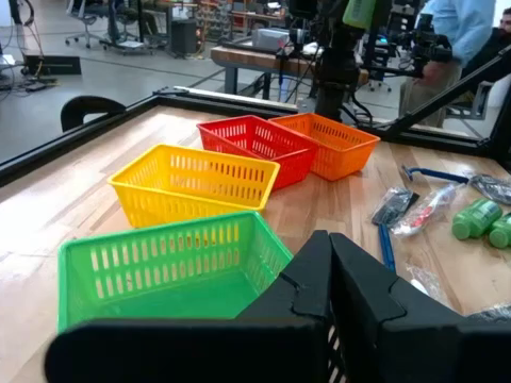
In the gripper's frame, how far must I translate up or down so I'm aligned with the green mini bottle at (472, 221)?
Down: 138 mm
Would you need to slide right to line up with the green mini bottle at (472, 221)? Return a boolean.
True
